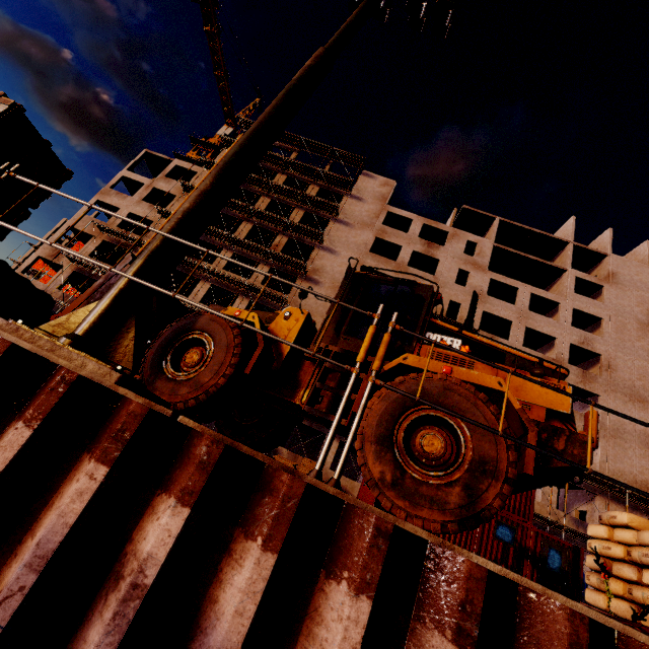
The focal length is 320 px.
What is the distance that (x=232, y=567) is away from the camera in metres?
1.65

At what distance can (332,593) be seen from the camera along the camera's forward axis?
1617mm

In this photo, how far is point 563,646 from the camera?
5.01ft

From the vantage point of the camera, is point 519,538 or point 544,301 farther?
point 544,301

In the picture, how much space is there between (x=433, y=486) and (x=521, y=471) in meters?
1.11

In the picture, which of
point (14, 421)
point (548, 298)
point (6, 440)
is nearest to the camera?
point (6, 440)

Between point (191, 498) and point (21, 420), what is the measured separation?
1076 millimetres

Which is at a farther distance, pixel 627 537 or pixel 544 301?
pixel 544 301

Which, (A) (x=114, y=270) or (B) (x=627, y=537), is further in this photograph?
(B) (x=627, y=537)

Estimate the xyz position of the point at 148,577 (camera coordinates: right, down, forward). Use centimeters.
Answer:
(-84, 121, 155)

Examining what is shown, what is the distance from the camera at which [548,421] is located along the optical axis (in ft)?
15.5

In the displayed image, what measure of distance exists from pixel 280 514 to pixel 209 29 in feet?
207

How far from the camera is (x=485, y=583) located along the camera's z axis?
5.28 feet

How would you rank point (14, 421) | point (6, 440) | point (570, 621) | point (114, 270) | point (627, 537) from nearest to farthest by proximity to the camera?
point (570, 621) < point (6, 440) < point (14, 421) < point (114, 270) < point (627, 537)

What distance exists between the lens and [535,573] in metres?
14.9

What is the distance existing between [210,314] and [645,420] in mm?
35925

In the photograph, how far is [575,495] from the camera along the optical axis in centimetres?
2636

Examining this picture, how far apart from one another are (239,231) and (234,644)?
3416 cm

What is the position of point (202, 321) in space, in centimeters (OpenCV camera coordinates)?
(-221, -5, 587)

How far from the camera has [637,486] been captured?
79.7 feet

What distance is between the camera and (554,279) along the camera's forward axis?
34.7 metres

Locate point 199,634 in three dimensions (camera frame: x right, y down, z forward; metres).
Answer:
(-0.59, 1.47, 1.54)

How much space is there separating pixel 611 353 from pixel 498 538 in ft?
77.0
